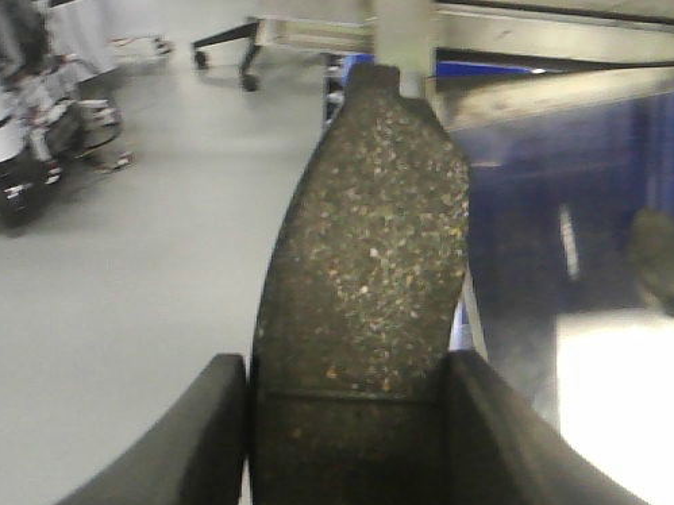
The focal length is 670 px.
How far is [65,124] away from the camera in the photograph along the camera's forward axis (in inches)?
82.43

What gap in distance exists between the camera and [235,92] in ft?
8.834

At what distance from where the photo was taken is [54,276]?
71.53 inches

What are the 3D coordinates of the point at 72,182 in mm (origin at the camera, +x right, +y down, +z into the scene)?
(-865, -228, 2198)

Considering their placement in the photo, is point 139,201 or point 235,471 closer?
point 235,471

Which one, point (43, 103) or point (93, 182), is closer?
point (43, 103)

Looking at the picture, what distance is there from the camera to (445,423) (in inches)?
4.44

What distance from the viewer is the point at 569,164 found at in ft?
1.910

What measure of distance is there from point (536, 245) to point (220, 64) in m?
2.676

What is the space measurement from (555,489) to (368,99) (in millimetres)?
73

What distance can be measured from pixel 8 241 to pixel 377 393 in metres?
2.079

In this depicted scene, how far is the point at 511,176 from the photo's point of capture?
1.878ft

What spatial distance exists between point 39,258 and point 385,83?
1944 millimetres

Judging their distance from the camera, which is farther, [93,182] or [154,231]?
[93,182]

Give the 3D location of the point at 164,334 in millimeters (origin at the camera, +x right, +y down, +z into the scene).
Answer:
(-413, 195, 1612)

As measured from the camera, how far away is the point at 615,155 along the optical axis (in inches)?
23.14

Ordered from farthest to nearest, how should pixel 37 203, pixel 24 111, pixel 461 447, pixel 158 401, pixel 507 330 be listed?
pixel 37 203 → pixel 24 111 → pixel 158 401 → pixel 507 330 → pixel 461 447

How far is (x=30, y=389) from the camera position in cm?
150.7

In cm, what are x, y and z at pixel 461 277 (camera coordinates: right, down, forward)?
(2.2, 0.4, 11.6)

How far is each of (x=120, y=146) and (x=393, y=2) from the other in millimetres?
1874

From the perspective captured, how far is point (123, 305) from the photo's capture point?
5.585 feet

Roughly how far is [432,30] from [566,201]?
285 mm

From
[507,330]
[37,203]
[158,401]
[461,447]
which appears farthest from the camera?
[37,203]
